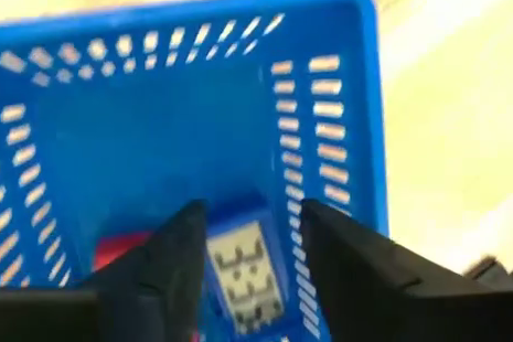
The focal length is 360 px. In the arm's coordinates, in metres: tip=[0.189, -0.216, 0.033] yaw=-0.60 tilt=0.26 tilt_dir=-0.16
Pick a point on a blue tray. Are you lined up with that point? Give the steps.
Blue tray: pixel (138, 110)
Spot straight below the gripper: (220, 173)
Offset right in the picture ≈ -0.032 m
Offset up in the picture ≈ 0.027 m
Picture right, in the arm's axes = (cos(yaw), sin(yaw)) = (cos(-0.60), sin(-0.60)) = (0.825, -0.565)
Picture up, in the arm's axes = (-sin(yaw), cos(yaw)) = (0.565, 0.825)
Move = offset right × picture right + offset up × picture up = -0.032 × (0.825, -0.565) + 0.027 × (0.565, 0.825) = (-0.011, 0.040) m
Goal = tip + move = (0.189, -0.216) + (-0.011, 0.040) = (0.178, -0.176) m
Length of the move = √((-0.011)² + 0.040²) = 0.041 m
Lined up (within 0.02 m)? 0.041 ≥ 0.02, so no
